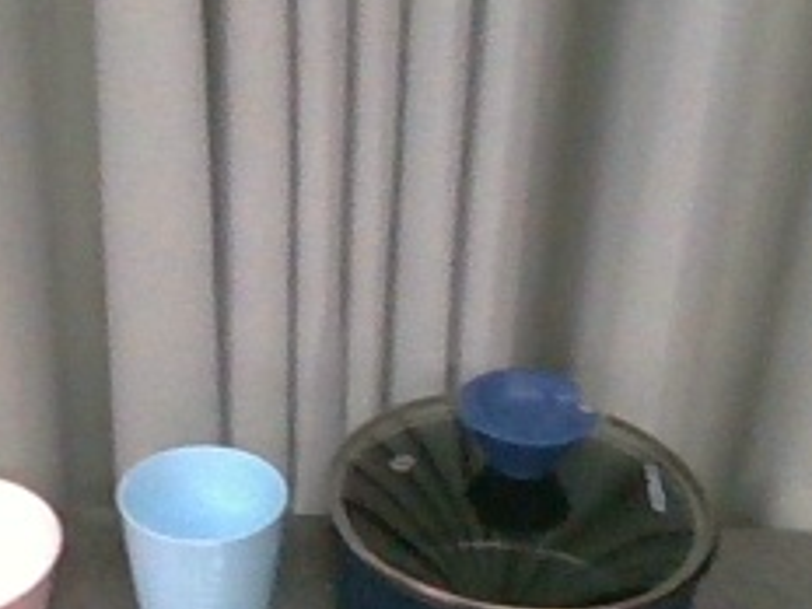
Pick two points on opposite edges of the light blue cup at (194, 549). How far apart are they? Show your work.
True size ≈ 6.6 cm
Edge pixels: (127, 539), (275, 563)
Apparent size = √((275 − 127)² + (563 − 539)²) = 150 px
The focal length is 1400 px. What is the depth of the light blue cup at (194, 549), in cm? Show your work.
Distance from the camera = focal length × true size / apparent size = 1400 × 6.6 / 150 = 61.6 cm
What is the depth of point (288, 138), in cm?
61.4
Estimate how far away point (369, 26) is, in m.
0.581
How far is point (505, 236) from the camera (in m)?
0.638
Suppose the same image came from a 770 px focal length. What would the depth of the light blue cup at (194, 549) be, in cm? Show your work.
Distance from the camera = focal length × true size / apparent size = 770 × 6.6 / 150 = 33.9 cm
